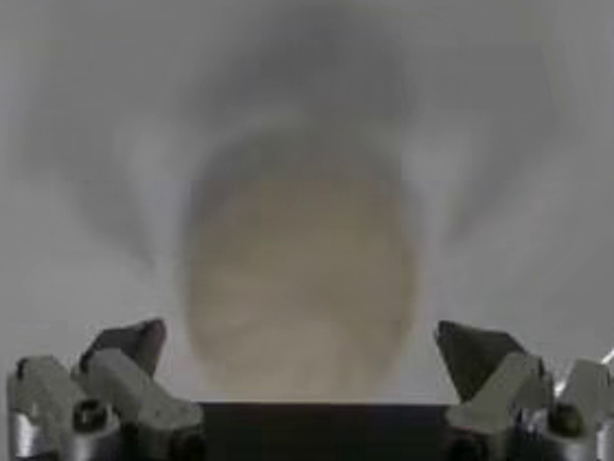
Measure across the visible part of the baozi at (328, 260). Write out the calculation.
True span ≈ 8.7 cm
Endpoints: (183, 267), (417, 256)
Span in the image = √((417 − 183)² + (267 − 256)²) = 234 px
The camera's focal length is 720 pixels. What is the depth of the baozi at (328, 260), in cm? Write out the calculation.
Depth = focal length × true span / span in the image = 720 × 8.7 / 234 = 26.8 cm
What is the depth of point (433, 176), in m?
0.267
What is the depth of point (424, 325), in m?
0.271
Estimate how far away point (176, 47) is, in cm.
25.2
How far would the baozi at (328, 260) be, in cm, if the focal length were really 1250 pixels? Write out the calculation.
Depth = focal length × true span / span in the image = 1250 × 8.7 / 234 = 46.5 cm
